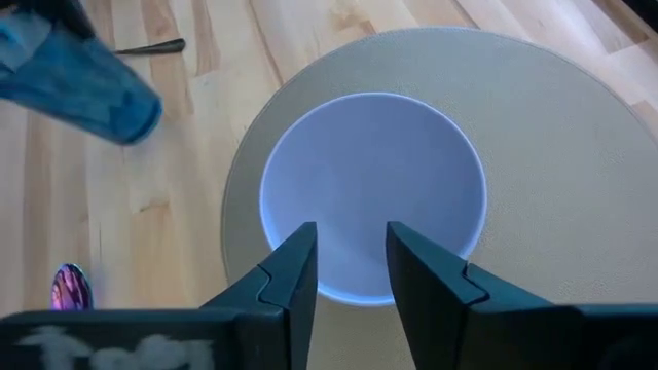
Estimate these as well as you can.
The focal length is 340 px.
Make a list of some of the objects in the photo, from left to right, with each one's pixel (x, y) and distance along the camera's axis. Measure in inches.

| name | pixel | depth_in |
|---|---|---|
| dark metal utensil | [176, 45] | 16.3 |
| blue bowl | [354, 164] | 11.2 |
| round gray placemat | [572, 173] | 10.9 |

